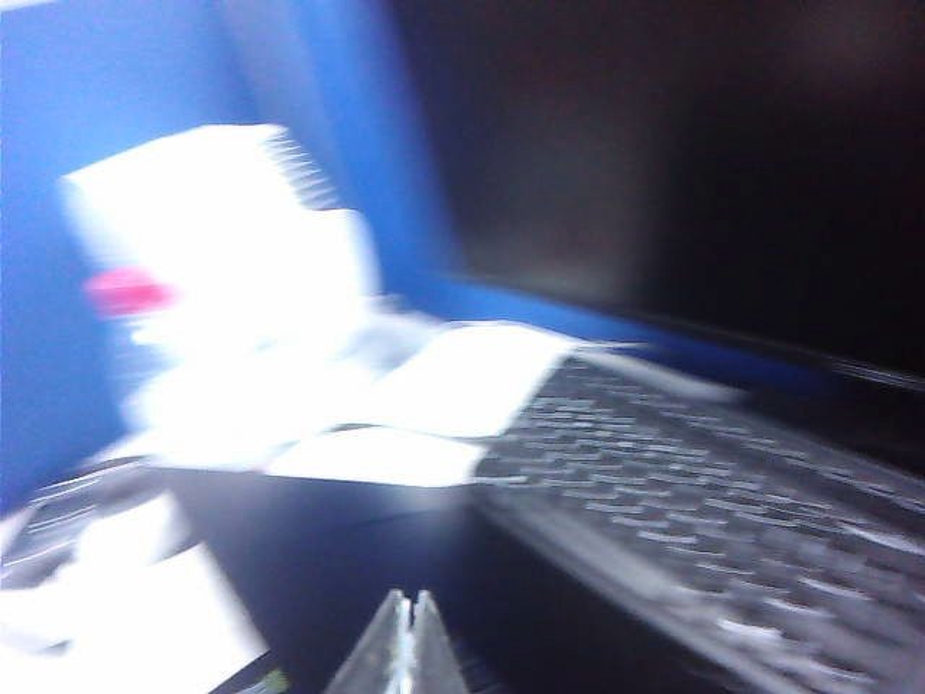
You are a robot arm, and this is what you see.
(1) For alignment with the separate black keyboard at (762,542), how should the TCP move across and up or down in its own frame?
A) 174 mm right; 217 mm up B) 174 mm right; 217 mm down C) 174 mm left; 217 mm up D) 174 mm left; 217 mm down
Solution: B
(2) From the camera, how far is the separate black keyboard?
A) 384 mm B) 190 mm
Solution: A
